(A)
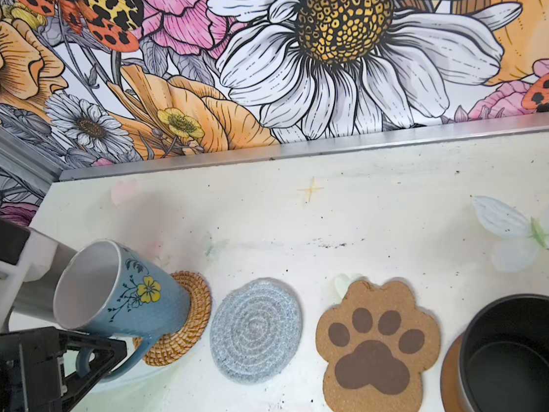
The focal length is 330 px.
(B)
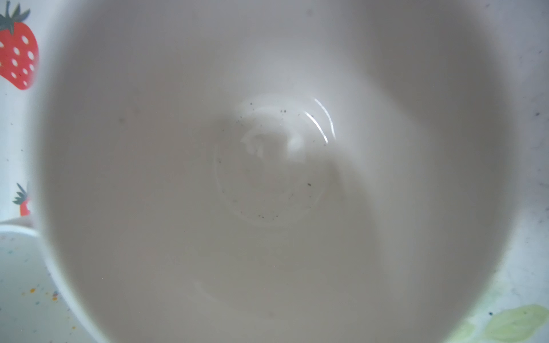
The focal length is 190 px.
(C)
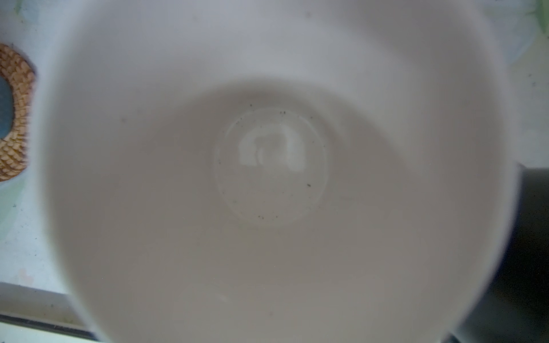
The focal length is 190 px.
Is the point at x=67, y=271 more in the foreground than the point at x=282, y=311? yes
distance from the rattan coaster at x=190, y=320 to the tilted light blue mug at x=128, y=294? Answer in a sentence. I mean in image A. Measured point to point, the rattan coaster at x=190, y=320 and the tilted light blue mug at x=128, y=294 are 10.0 centimeters apart.
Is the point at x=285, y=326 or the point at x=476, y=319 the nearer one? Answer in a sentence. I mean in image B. Between the point at x=285, y=326 and the point at x=476, y=319, the one that comes first in depth is the point at x=285, y=326.
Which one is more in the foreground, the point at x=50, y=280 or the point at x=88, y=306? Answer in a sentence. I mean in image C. Between the point at x=50, y=280 and the point at x=88, y=306, the one that comes first in depth is the point at x=88, y=306.
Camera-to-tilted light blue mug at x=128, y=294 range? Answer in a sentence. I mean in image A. From where the picture was taken, the tilted light blue mug at x=128, y=294 is about 31.7 centimeters away.
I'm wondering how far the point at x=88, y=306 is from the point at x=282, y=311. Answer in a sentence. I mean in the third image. The estimated distance from the point at x=88, y=306 to the point at x=282, y=311 is 5.7 centimeters.
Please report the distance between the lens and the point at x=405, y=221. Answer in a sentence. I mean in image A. Looking through the camera, the point at x=405, y=221 is about 34.2 centimeters away.
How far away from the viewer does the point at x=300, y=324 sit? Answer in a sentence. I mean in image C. Seen from the camera, the point at x=300, y=324 lies at a depth of 6.7 centimeters.
